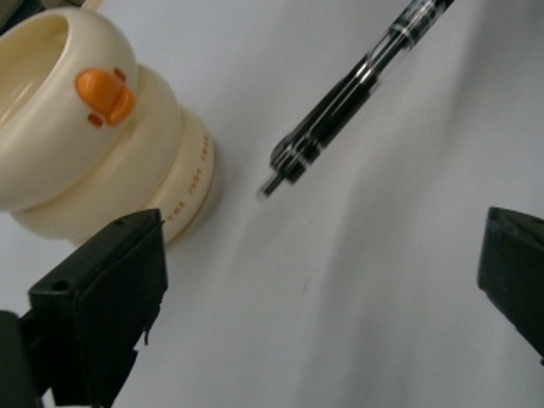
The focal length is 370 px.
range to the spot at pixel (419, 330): 14.0 cm
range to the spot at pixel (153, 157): 17.2 cm
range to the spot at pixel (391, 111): 19.0 cm
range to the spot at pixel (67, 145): 13.9 cm
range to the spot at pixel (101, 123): 14.4 cm
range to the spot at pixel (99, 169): 15.6 cm
